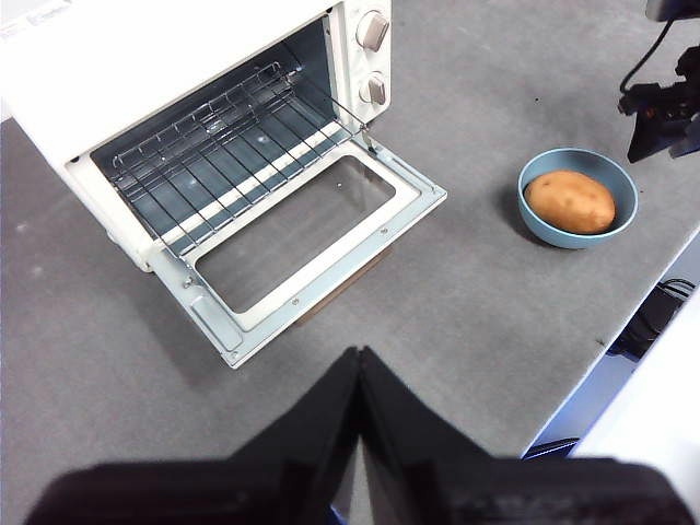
Prompt: If I'm looking through this camera, how far away is the open oven at pixel x=220, y=143?
Response: Around 24.1 in

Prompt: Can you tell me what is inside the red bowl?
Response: The bowl is blue; it holds a brown, potato-like item.

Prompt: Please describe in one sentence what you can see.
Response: A white toaster oven with its door open stands on a grey surface, with a blue bowl holding a brown, potato-like item to its right and dark gripper parts at the edges of the view.

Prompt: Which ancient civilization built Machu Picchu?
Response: The Inca civilization built Machu Picchu in the 15th century.

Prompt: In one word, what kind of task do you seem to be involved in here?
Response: Cooking

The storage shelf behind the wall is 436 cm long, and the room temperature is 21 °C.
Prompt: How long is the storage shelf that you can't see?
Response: 436 cm

